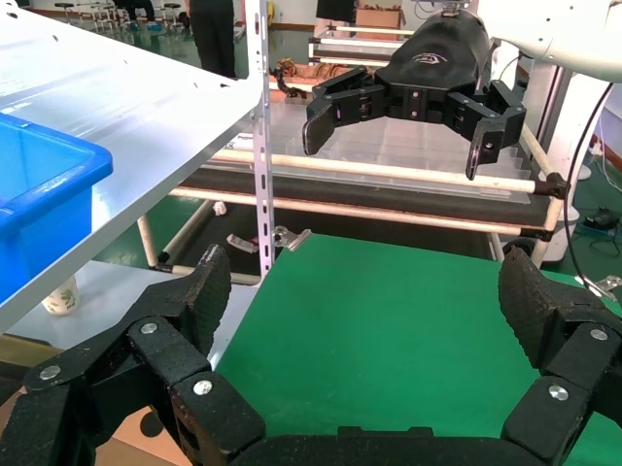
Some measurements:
Prompt: Give me the range from the camera to the spot at column 269, row 159. I need it in inches. Digits only.
Response: 27.9

Prompt: Quick check: how far is the spot at column 503, row 347 from the spot at column 615, row 259? I need it in inches. Digits only.
Response: 95.2

Prompt: Which of the spot at column 612, row 171 and the spot at column 469, row 200 is at the greater distance from the camera?
Response: spot at column 612, row 171

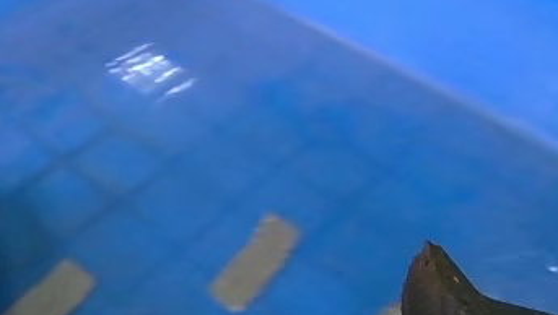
Prompt: Give me the range from the camera to the spot at column 275, row 15. I need it in inches. Digits only.
Response: 15.6

Prompt: Quick check: how far is the spot at column 148, row 218 from the spot at column 401, row 122? I need it in inches. Digits only.
Response: 5.2

Prompt: Which of the spot at column 335, row 148 and the spot at column 148, row 218 is at the greater distance from the camera?
Response: spot at column 335, row 148

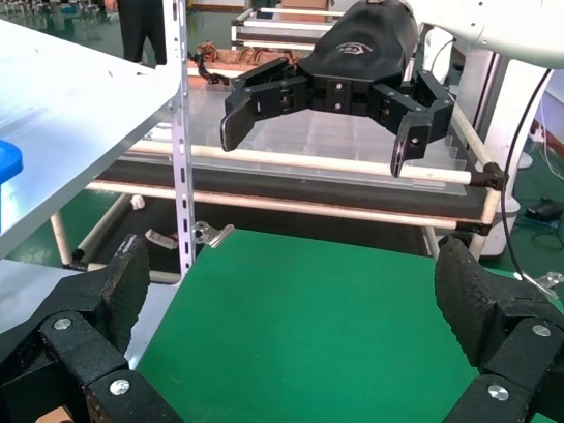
Prompt: Give me the range from the camera to the spot at column 272, row 19. I need it in inches. Digits only.
Response: 134.8

Prompt: Quick check: how far is the spot at column 201, row 164 from the spot at column 216, row 217? I need it in inches. Digits only.
Response: 12.8

Prompt: Which of the spot at column 51, row 11 and the spot at column 237, row 174 is at the greater distance from the camera?
Response: spot at column 51, row 11

